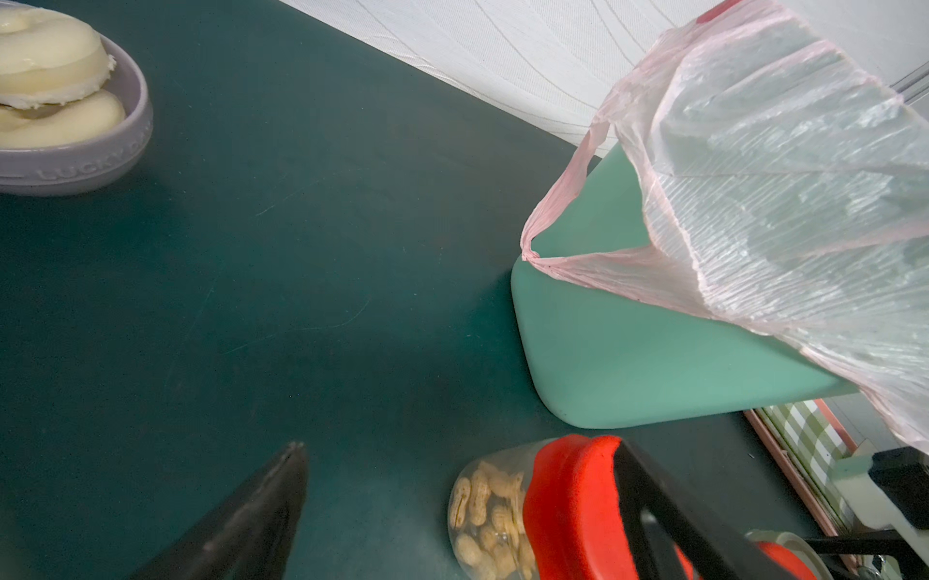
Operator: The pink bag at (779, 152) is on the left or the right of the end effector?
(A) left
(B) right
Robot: B
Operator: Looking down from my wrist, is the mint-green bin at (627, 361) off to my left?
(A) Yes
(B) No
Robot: B
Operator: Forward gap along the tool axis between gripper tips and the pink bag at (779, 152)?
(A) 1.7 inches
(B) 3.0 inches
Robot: B
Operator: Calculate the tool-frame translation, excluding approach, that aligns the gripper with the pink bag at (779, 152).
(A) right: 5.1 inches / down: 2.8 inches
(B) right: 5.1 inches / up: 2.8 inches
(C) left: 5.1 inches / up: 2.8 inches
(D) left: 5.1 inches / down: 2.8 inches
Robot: B
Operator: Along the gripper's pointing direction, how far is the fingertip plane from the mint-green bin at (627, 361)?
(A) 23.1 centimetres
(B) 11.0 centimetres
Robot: B
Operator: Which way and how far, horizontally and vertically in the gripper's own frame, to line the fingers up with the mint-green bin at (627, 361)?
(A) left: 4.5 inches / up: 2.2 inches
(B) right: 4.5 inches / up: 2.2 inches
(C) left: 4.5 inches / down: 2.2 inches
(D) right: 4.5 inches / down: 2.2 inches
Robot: D
